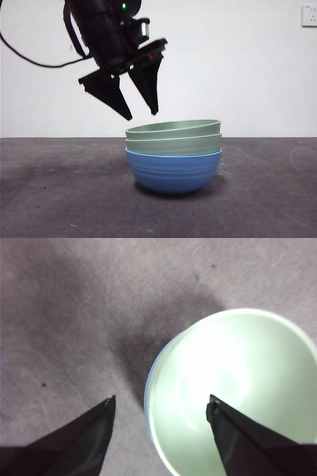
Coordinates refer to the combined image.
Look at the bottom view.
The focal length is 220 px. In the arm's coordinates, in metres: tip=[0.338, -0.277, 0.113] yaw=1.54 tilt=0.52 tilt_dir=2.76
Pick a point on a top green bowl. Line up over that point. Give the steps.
Top green bowl: at (233, 387)
Going straight down, the gripper lands at: (149, 398)
Error right in the image ≈ 0.099 m
Error up in the image ≈ 0.008 m
Image right, in the arm's axes = (cos(yaw), sin(yaw)) = (cos(1.54), sin(1.54)) = (0.031, 1.000)
Image up, in the arm's axes = (-sin(yaw), cos(yaw)) = (-1.000, 0.031)
Move = error right * image right + error up * image up = 0.099 * (0.031, 1.000) + 0.008 * (-1.000, 0.031) = (-0.005, 0.099) m
Target = tip + move = (0.338, -0.277) + (-0.005, 0.099) = (0.333, -0.178) m
Length of the move = sqrt((-0.005)^2 + 0.099^2) = 0.099 m
Lined up to begin with (within 0.02 m)? 0.099 >= 0.02, so no
